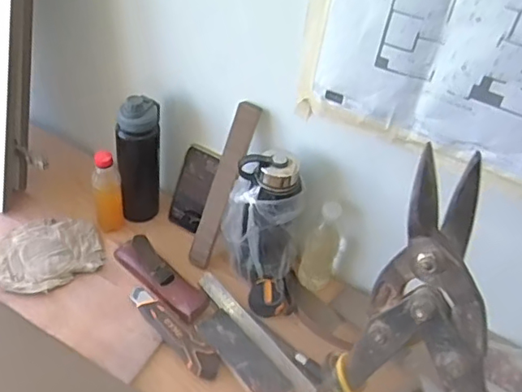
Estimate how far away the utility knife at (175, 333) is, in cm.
87.0
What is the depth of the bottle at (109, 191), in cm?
98.6
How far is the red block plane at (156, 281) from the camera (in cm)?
92.6
